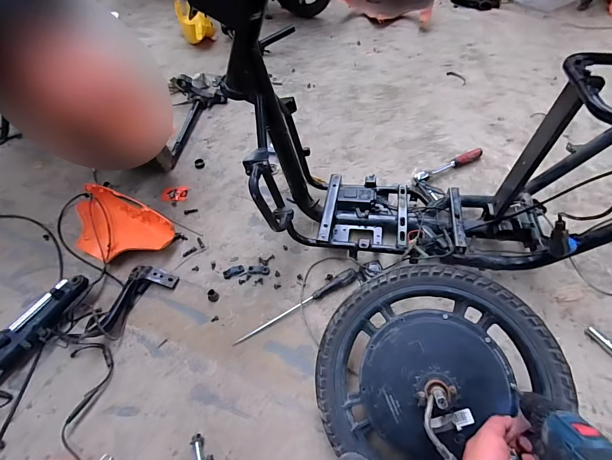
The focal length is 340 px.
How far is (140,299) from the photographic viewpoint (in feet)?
2.515

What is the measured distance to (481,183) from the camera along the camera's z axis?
0.945 m

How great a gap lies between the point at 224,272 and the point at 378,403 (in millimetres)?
445

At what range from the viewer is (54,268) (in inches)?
33.14

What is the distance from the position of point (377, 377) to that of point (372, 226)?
39.3cm

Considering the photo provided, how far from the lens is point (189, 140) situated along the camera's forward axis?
112.3cm

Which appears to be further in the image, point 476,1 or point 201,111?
point 476,1

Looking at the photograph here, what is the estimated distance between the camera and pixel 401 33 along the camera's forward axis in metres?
1.489

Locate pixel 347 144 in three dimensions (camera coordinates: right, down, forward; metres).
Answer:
(0.131, -0.273, 1.082)

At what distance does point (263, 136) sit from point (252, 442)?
558mm

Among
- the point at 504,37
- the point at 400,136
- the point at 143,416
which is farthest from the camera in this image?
the point at 504,37

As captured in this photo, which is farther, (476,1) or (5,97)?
(476,1)

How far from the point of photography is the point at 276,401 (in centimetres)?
63.9

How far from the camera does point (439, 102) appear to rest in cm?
119.8

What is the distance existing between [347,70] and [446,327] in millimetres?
1131

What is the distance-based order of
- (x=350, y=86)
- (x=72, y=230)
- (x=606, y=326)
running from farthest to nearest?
(x=350, y=86)
(x=72, y=230)
(x=606, y=326)

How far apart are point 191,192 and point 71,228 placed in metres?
0.321

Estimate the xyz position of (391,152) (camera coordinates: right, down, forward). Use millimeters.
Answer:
(261, -237, 1040)

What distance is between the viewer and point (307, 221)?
900 mm

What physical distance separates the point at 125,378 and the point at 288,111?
0.650 meters

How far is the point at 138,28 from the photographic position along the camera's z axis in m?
1.531

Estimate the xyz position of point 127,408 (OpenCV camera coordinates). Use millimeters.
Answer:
(-329, 329, 628)
